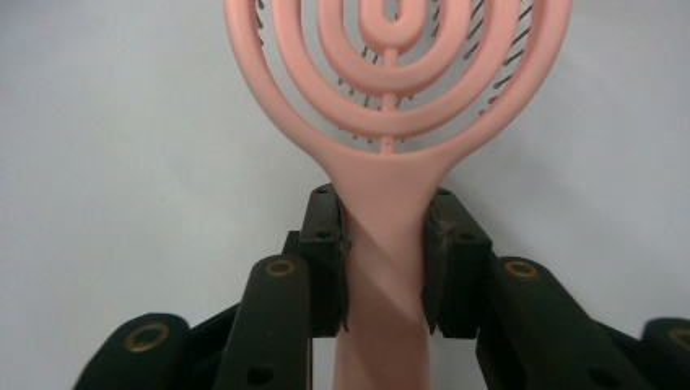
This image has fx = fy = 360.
Order the surface at column 17, row 181 and the brush handle at column 386, row 244 by distance to the camera: which is closest? -> brush handle at column 386, row 244
the camera and the surface at column 244, row 369 less than 2.6 cm apart? Answer yes or no. -> No
The surface at column 207, row 173 or the surface at column 327, row 299, which one's closer? -> surface at column 327, row 299
Quick one: depth of the surface at column 101, row 309 (centimeters)? -> 14.5
Which is the closer of the two, the surface at column 311, row 31 or the surface at column 420, row 21? -> surface at column 420, row 21
Distance, the surface at column 101, row 309 to the brush handle at column 386, row 244 (centimeters)? -> 13.1
